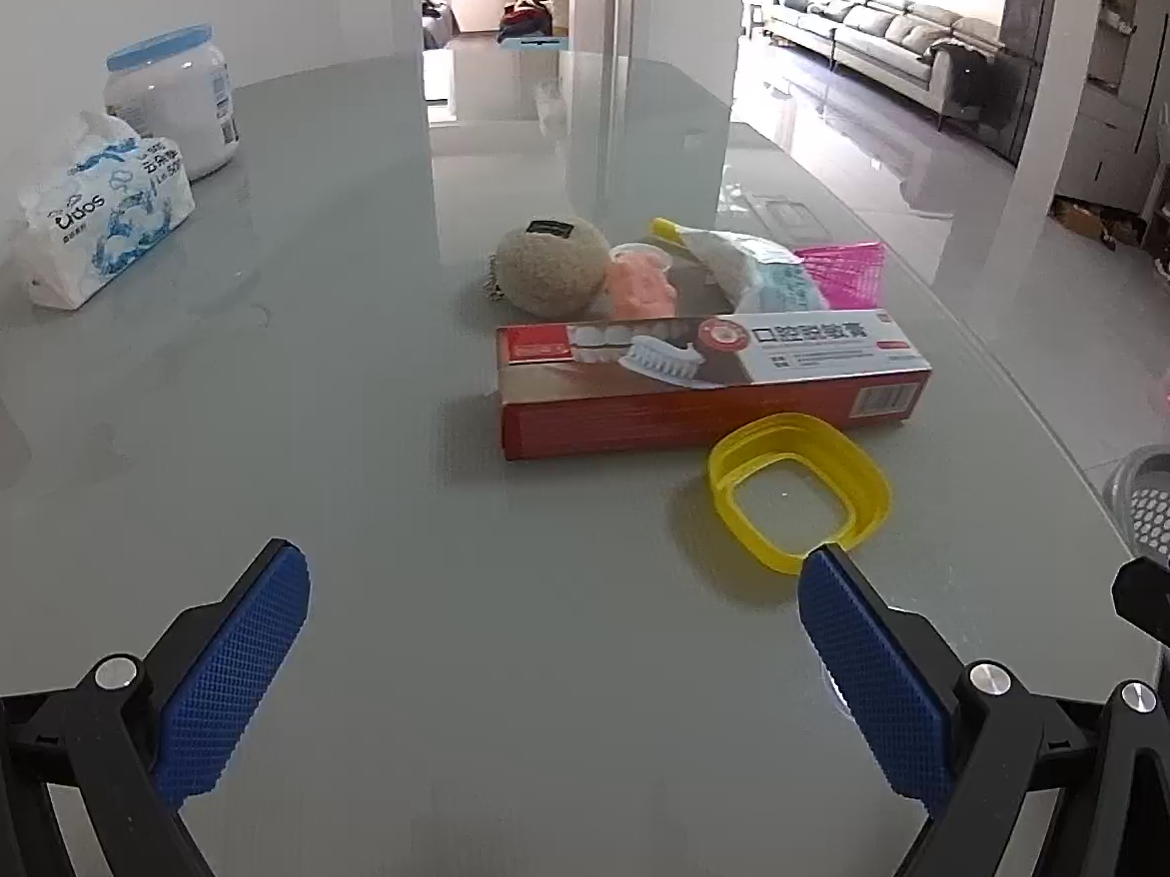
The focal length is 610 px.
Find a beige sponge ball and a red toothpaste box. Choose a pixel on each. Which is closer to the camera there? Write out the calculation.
Beige sponge ball: at (546, 267), depth ≈ 32.7 cm
Red toothpaste box: at (629, 385), depth ≈ 25.3 cm
Compare the depths: 25.3 < 32.7
Answer: red toothpaste box
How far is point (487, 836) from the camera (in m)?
0.147
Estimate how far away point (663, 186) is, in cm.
51.0
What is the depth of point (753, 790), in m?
0.157
